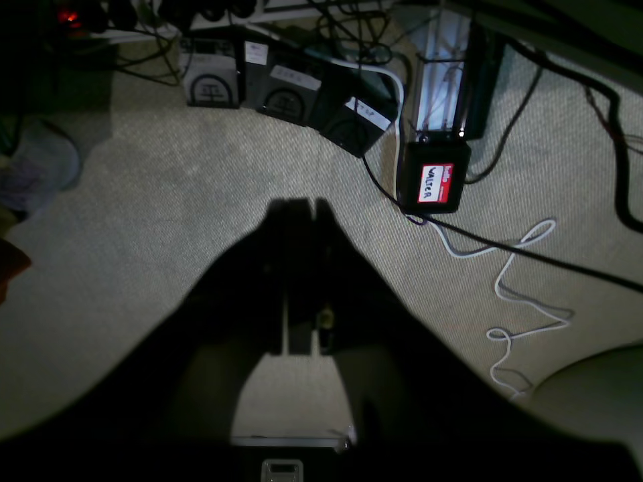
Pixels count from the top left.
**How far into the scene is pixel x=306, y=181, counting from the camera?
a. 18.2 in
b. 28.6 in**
b. 28.6 in

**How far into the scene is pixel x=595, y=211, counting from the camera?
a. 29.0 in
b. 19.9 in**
a. 29.0 in

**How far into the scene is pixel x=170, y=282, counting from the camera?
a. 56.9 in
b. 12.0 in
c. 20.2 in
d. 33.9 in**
d. 33.9 in

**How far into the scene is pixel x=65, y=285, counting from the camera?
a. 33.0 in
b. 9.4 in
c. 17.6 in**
a. 33.0 in

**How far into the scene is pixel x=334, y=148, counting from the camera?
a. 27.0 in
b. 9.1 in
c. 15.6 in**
a. 27.0 in

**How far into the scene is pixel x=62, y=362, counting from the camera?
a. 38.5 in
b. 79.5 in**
a. 38.5 in

